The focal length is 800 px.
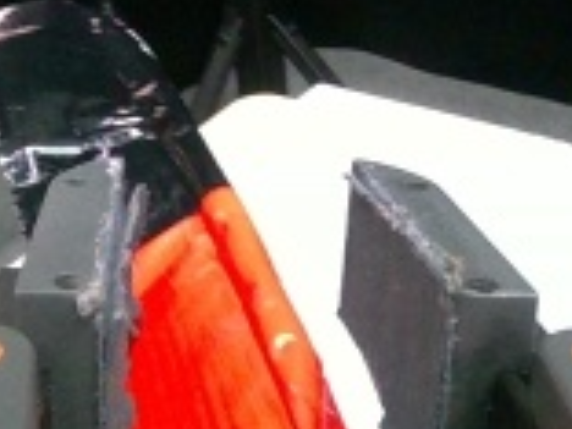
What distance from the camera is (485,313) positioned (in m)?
0.078

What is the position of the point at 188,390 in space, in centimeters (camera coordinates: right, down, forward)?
(-1.3, 2.4, 10.8)

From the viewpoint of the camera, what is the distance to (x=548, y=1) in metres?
1.308

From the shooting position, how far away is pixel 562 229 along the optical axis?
1.384ft

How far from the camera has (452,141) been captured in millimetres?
489

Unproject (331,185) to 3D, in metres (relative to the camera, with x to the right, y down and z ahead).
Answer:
(0.024, -0.017, 0.461)

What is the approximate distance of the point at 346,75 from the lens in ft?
5.495

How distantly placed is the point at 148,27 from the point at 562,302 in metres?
1.244

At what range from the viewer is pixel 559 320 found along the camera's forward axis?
0.372 meters

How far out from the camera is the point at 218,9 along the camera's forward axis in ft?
5.159

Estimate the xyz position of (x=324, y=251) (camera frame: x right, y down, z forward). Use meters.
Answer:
(0.018, 0.018, 0.418)

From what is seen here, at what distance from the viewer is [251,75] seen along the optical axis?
1.604 metres

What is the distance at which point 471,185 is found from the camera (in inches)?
17.86
